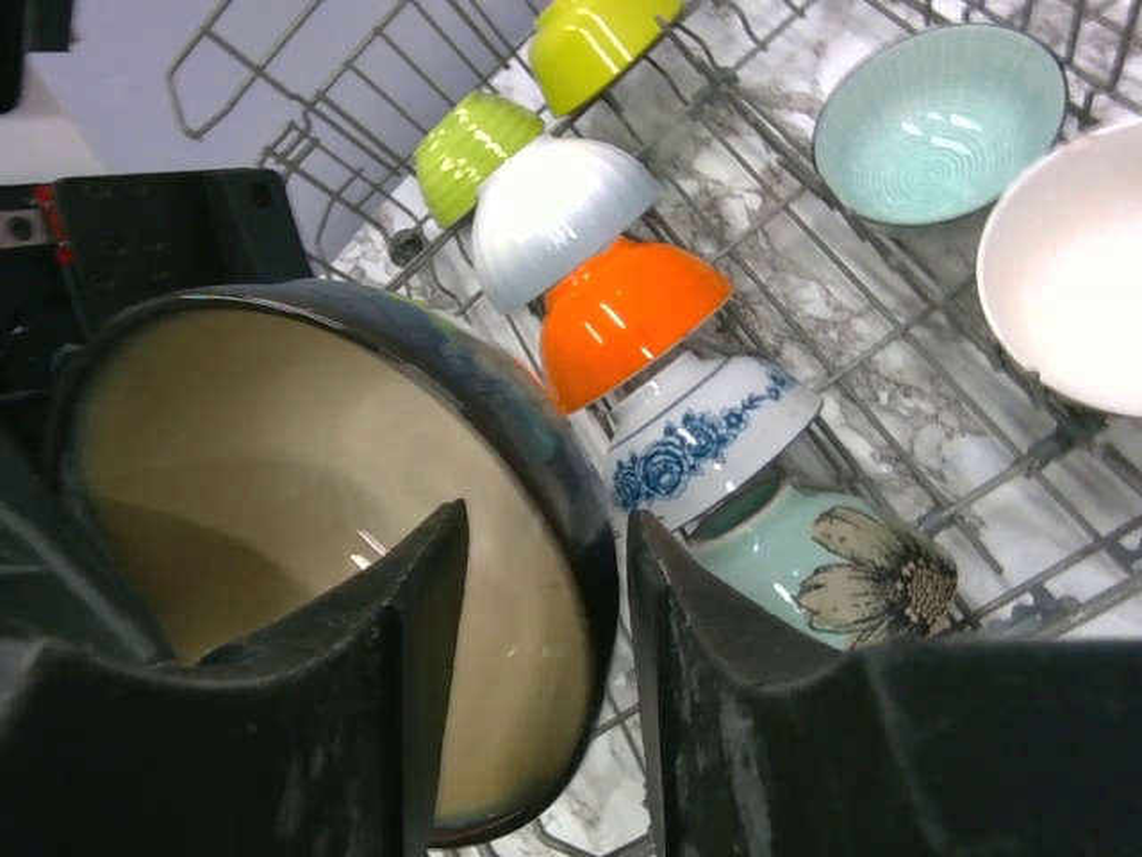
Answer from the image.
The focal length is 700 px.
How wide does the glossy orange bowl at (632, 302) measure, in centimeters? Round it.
about 9 centimeters
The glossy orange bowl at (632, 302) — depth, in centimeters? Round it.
about 34 centimeters
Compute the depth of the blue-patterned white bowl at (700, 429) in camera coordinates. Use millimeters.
about 295 millimeters
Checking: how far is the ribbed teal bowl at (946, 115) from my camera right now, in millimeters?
about 363 millimeters
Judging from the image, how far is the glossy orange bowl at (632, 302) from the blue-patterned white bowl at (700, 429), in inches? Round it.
about 3 inches
